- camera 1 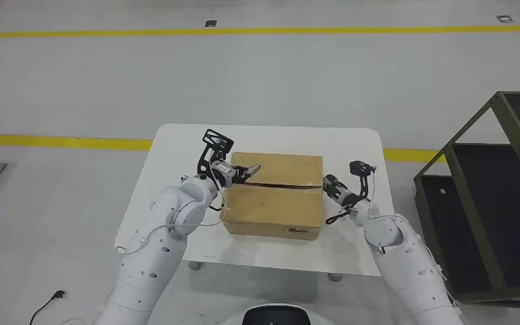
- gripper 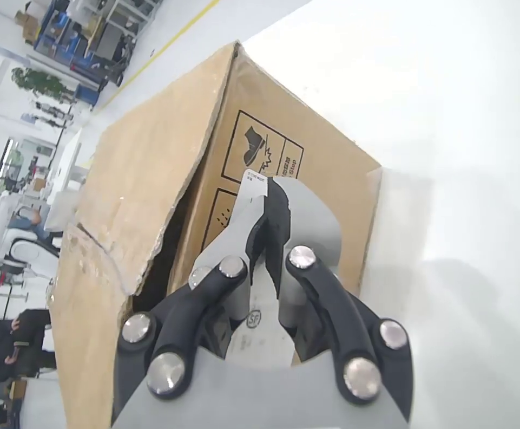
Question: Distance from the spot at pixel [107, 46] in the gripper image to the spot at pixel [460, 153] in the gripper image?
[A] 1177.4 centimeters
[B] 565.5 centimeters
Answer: B

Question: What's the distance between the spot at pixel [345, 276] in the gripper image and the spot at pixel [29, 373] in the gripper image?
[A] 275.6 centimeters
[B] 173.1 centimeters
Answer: A

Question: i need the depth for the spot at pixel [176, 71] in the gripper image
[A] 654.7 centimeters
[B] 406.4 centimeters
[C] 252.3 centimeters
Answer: C

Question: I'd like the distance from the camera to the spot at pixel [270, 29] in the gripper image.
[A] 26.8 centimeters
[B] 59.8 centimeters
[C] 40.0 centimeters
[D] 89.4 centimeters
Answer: C

